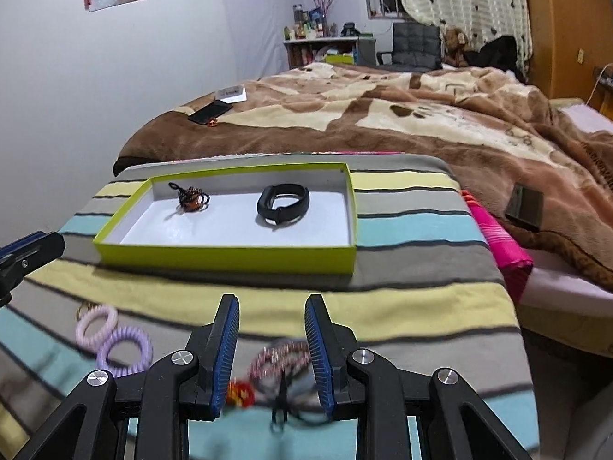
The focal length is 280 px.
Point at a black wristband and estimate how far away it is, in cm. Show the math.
Pixel: (265, 206)
Endpoints: (256, 208), (309, 198)
Size in pixels = sqrt((309 - 256)^2 + (208 - 198)^2) = 54 px
Actual size ≈ 5.8 cm
Distance = focal length * actual size / size in pixels = 280 * 5.8 / 54 = 30.1 cm
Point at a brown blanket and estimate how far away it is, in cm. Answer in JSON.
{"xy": [496, 129], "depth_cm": 60.0}
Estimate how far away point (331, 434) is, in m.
0.136
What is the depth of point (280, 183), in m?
0.355
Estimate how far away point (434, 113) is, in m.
0.692
